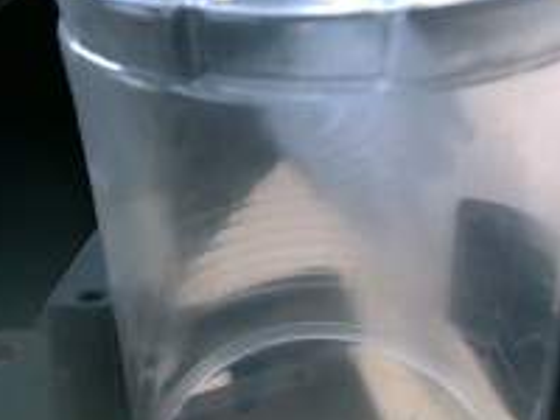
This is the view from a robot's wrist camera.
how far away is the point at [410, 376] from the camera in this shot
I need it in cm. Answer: about 7.0 centimeters
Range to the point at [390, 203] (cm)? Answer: about 6.2 centimeters
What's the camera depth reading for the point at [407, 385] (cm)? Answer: about 7.1 centimeters
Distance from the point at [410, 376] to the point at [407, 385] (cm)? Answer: about 0.1 centimeters
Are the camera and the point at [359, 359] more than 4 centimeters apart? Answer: yes
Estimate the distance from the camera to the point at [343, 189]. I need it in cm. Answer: about 6.1 centimeters
